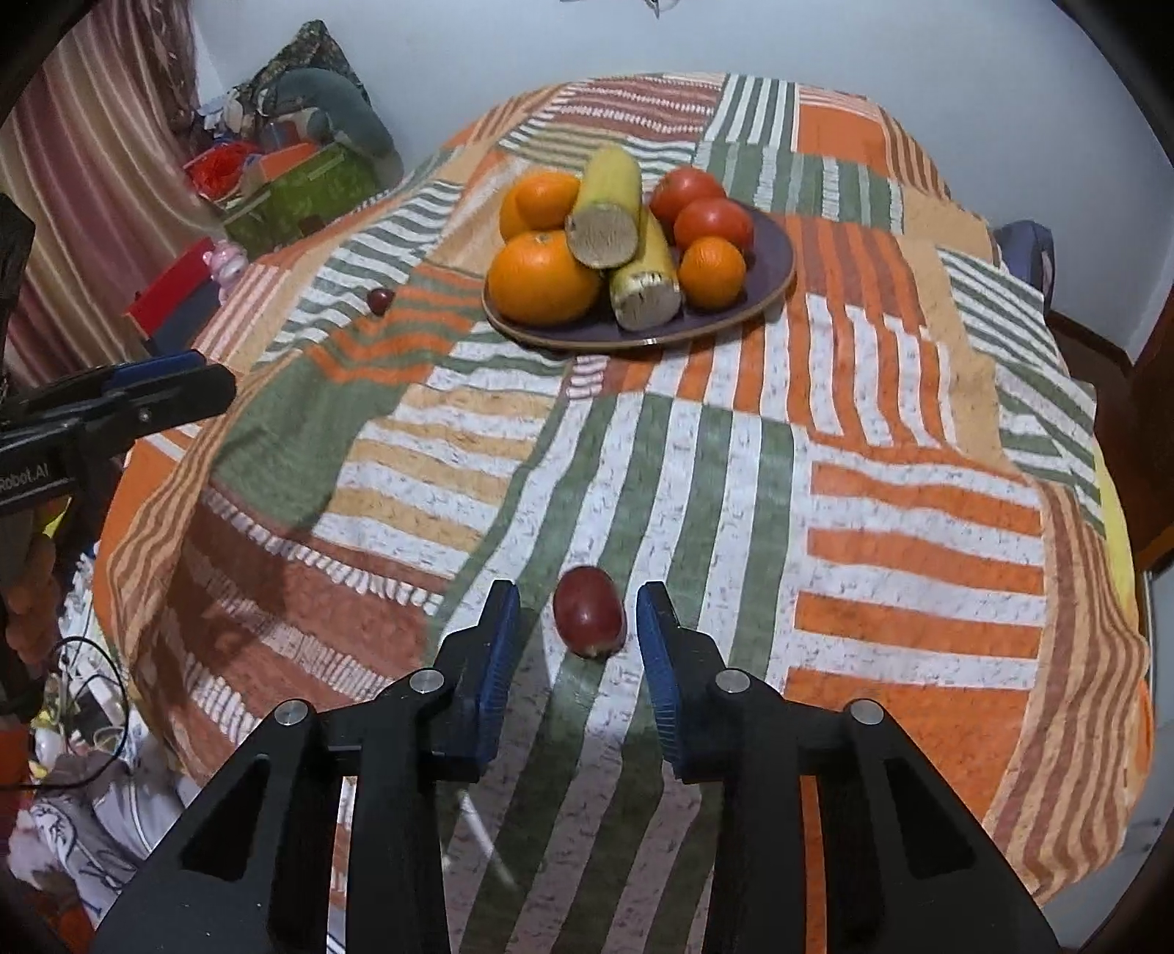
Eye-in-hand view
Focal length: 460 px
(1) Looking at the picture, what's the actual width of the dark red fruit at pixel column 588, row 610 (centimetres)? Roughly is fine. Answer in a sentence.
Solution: The breadth of the dark red fruit at pixel column 588, row 610 is about 2 cm.
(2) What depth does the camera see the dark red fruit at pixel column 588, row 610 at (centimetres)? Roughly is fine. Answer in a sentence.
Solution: In camera coordinates, the dark red fruit at pixel column 588, row 610 has a depth of 12 cm.
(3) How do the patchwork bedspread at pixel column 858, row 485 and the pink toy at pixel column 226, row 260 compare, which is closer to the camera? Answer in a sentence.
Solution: Of the patchwork bedspread at pixel column 858, row 485 and the pink toy at pixel column 226, row 260, the lower depth value goes to the patchwork bedspread.
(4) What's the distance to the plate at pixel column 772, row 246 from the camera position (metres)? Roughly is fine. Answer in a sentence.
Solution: The z-distance from the camera to the plate at pixel column 772, row 246 is 0.22 m.
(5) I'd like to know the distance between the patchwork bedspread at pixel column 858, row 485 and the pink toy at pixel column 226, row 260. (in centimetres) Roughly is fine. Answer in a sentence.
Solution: The patchwork bedspread at pixel column 858, row 485 and the pink toy at pixel column 226, row 260 sit about 111 cm from each other.
